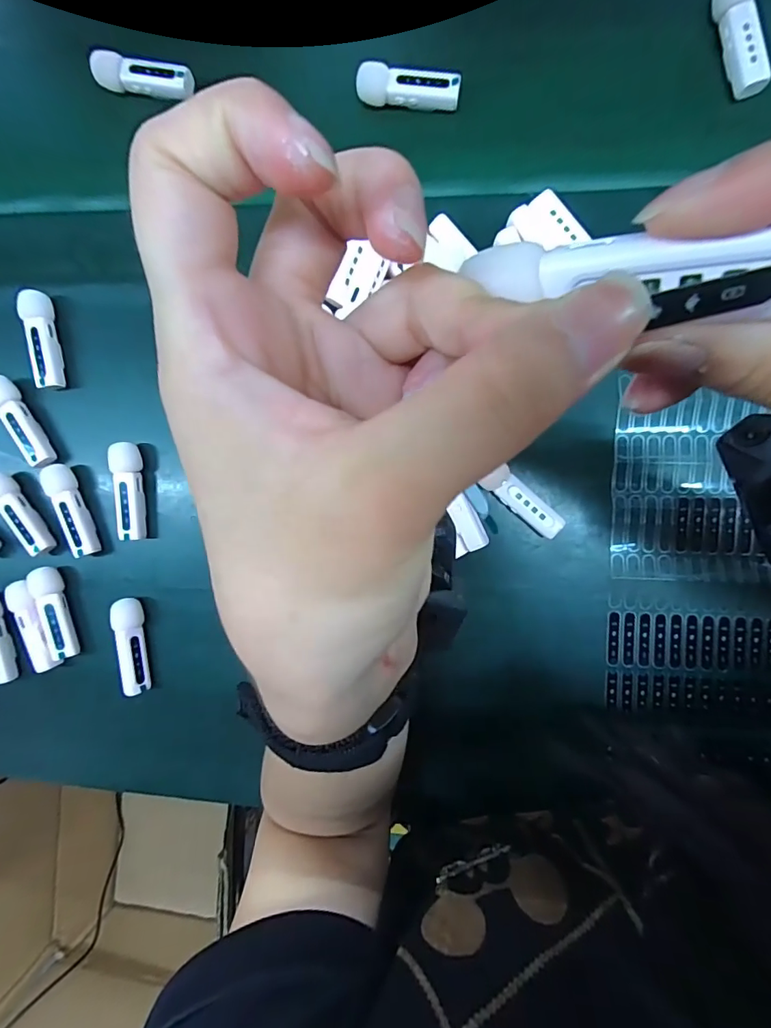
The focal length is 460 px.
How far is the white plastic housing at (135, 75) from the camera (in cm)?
30.0
